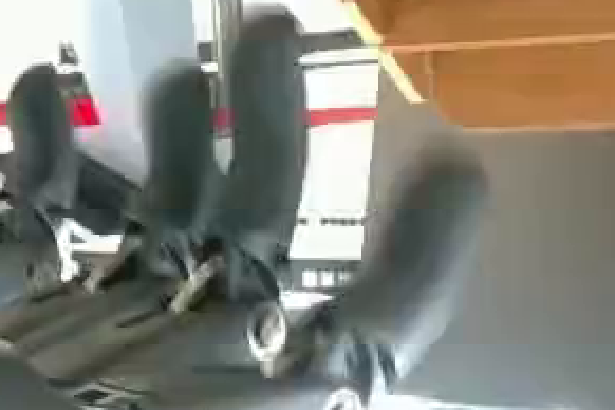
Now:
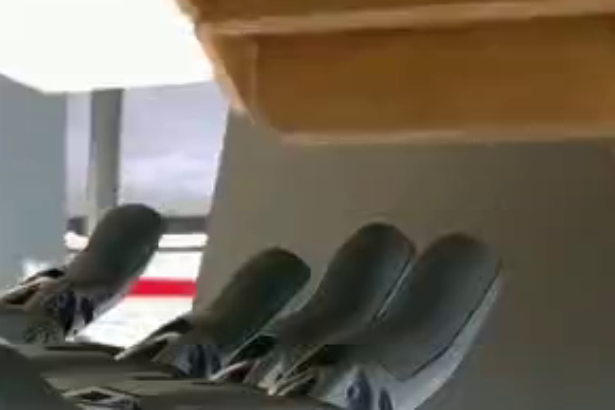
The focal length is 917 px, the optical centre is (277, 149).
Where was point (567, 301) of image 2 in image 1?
out of view
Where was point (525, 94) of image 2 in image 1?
out of view
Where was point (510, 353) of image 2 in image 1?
out of view
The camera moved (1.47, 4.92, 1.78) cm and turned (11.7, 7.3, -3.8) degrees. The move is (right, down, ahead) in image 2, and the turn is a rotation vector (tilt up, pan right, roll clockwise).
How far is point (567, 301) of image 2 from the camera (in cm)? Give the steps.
Same point in image 1: out of view, so can't triangulate
Depth by eye ≈ 29.3 cm
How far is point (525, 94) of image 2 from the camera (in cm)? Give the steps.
Same point in image 1: out of view, so can't triangulate
Depth by eye ≈ 20.5 cm
